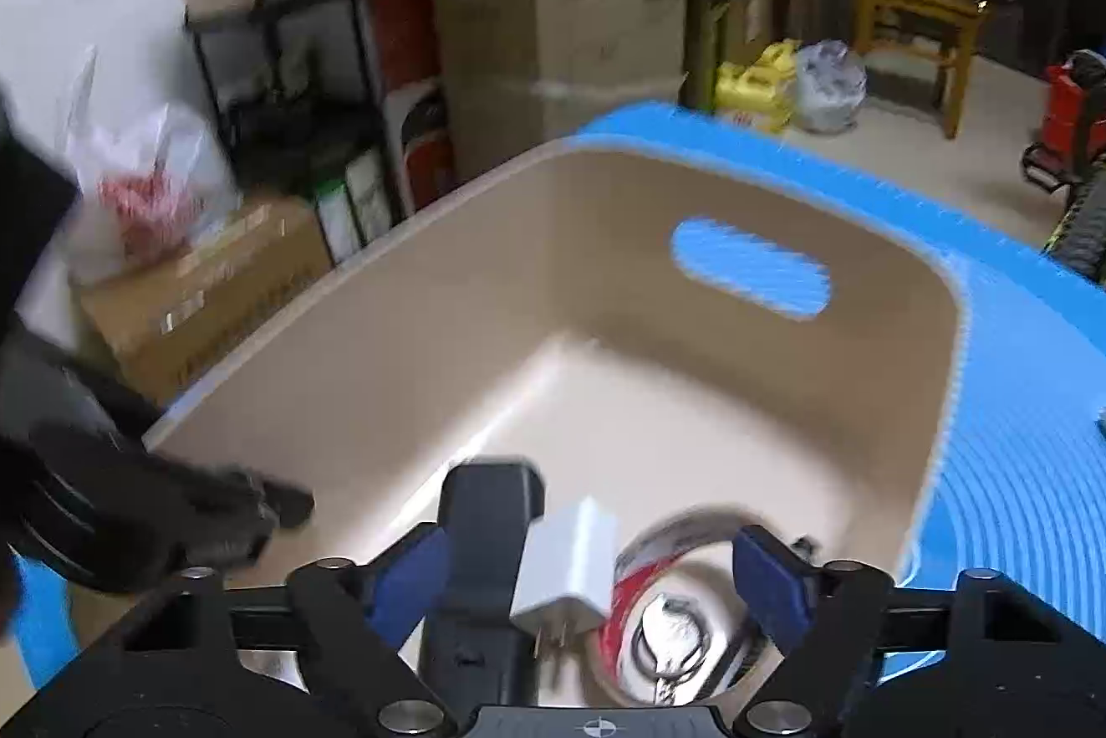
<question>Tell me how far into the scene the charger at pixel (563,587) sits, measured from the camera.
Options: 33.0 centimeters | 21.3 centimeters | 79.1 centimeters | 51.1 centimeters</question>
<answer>21.3 centimeters</answer>
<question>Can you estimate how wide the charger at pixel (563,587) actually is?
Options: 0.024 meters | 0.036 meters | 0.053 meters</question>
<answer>0.036 meters</answer>
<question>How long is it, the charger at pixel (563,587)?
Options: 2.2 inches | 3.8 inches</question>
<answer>2.2 inches</answer>
